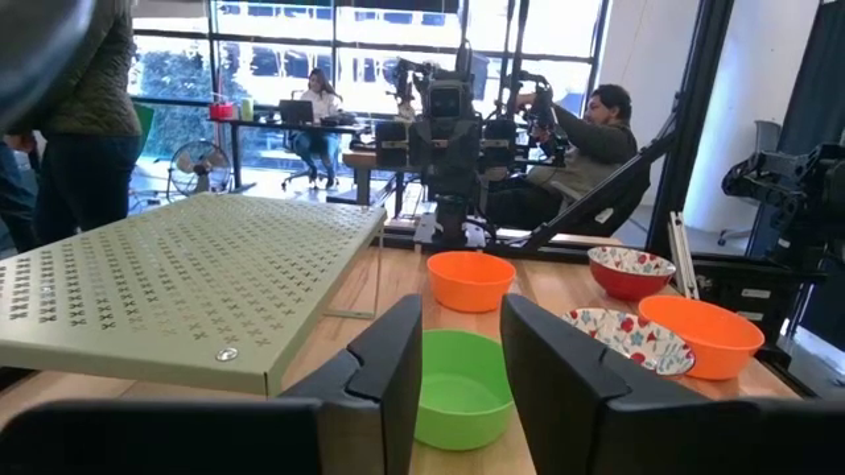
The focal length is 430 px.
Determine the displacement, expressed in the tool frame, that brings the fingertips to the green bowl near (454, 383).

16 mm right, 206 mm down, 234 mm forward

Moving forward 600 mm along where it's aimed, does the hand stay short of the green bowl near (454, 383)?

no

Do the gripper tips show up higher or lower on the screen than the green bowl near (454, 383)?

higher

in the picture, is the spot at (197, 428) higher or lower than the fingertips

lower

